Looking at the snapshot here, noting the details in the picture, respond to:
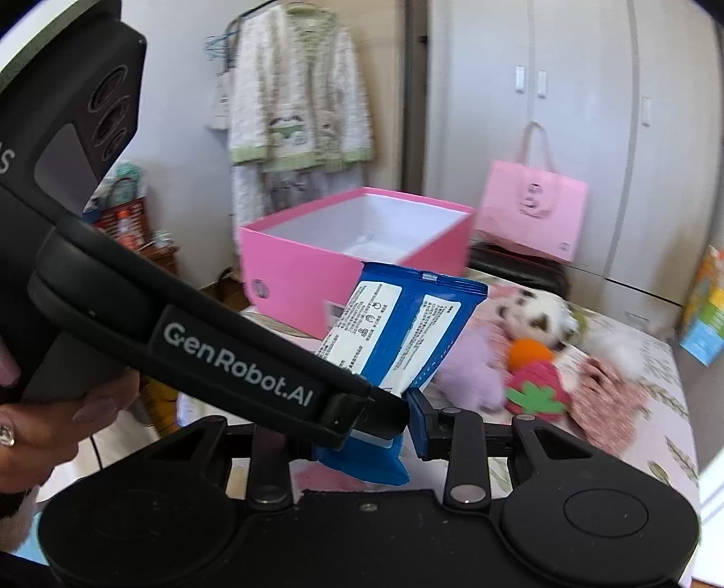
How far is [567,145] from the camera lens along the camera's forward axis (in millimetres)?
820

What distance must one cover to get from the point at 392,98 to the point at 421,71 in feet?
0.629

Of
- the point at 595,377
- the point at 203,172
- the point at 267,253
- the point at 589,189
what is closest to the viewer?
the point at 595,377

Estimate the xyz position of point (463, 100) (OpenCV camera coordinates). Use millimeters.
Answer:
(321, -729, 922)

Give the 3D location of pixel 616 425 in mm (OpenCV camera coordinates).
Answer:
(228, 97, 234)

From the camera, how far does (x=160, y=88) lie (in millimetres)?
1003

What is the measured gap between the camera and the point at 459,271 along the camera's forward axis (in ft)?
1.604

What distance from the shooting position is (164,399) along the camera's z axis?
3.368ft

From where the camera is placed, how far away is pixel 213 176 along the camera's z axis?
4.730 ft

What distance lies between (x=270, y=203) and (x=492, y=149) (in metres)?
1.128

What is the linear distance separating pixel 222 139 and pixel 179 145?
0.783 feet

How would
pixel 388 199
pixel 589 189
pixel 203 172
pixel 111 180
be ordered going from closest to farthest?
pixel 388 199, pixel 589 189, pixel 111 180, pixel 203 172

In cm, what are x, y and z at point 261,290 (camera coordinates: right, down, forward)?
(-12.6, -3.4, 39.2)

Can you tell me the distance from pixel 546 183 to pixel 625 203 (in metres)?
0.294

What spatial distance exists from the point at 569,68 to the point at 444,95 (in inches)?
17.61

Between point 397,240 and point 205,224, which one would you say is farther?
point 205,224

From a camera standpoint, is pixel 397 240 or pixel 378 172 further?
pixel 378 172

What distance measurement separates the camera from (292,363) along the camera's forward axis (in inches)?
2.35

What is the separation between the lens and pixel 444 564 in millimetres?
40

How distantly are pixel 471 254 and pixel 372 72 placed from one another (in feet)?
2.815

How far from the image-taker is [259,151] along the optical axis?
0.915 m

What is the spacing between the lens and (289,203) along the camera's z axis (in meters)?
1.631
